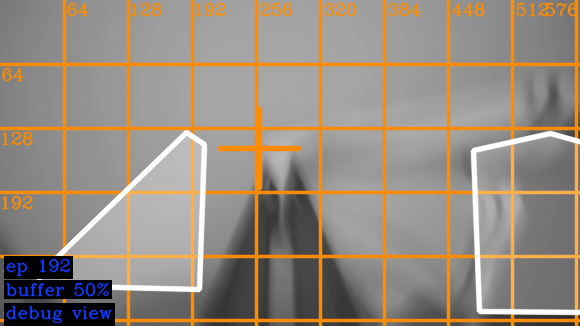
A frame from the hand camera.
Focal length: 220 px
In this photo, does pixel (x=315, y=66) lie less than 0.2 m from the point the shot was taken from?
No
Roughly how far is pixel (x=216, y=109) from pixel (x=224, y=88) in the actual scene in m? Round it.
Approximately 0.03 m.
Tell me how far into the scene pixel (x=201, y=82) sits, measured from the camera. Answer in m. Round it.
Around 0.31 m.
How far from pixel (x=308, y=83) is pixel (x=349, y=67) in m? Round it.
Approximately 0.06 m.
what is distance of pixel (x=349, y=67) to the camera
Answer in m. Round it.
Looks like 0.30 m.
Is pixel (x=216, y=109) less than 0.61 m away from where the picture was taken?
Yes
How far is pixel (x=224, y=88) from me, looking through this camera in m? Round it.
Somewhere near 0.31 m.
